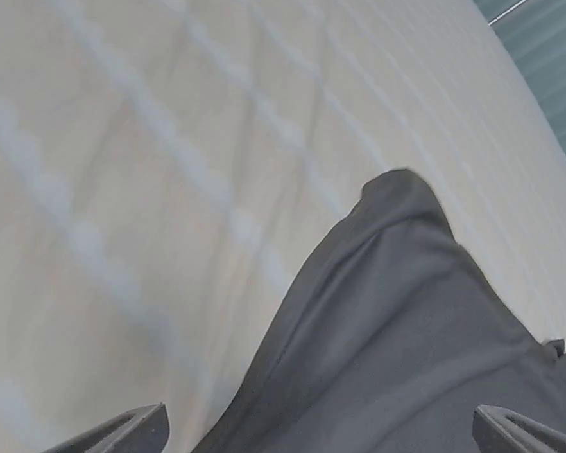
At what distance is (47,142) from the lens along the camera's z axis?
0.519 feet

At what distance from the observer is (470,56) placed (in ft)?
1.960

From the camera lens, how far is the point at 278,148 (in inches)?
9.38

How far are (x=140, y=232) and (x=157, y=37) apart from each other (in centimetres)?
14.5

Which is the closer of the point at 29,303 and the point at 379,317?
the point at 29,303

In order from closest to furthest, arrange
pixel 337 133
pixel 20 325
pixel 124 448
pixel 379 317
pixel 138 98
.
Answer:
pixel 124 448
pixel 20 325
pixel 138 98
pixel 379 317
pixel 337 133

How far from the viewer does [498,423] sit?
68 mm

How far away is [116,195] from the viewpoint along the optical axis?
0.171 m

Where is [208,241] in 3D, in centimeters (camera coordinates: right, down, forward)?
(-4.2, 0.8, 19.0)

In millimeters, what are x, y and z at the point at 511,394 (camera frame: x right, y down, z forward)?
(254, 187, 292)

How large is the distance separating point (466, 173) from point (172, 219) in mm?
369

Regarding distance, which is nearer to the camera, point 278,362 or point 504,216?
point 278,362

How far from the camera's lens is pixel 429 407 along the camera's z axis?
226 mm

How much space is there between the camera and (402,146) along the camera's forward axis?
0.327m

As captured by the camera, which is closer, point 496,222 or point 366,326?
point 366,326

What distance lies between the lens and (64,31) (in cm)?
18.2

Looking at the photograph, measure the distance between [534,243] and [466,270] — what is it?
287mm

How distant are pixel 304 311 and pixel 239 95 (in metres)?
0.158

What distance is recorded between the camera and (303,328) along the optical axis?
0.199m

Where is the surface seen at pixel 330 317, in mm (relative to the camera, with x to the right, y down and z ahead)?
(30, 59, 212)

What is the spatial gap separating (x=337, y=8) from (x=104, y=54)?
0.940 ft

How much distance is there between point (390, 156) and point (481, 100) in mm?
378

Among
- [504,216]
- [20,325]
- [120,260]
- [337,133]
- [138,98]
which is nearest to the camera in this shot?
[20,325]
